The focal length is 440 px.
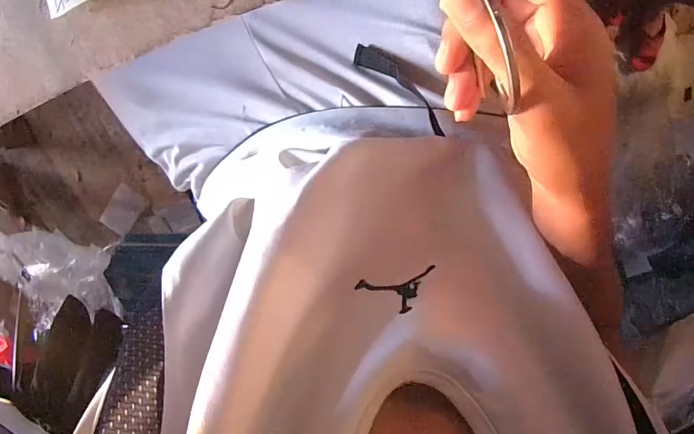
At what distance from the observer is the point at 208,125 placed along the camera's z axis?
43.9 cm

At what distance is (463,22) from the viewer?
0.161m

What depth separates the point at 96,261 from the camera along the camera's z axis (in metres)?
1.503

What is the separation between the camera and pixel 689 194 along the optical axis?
115.3 centimetres

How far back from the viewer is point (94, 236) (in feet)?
4.688

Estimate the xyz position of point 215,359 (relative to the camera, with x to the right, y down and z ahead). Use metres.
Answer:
(-0.064, 0.072, 0.200)

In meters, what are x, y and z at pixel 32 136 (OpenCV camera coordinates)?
(-1.072, -0.211, 1.182)

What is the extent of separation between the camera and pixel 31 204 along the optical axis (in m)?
1.353

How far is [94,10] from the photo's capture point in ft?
0.692

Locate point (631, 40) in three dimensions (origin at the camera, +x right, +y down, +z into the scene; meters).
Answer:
(0.784, -0.442, 0.931)

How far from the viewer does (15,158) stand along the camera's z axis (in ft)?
4.065

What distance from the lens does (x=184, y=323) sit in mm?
254

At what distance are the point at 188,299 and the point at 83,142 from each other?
120.9cm
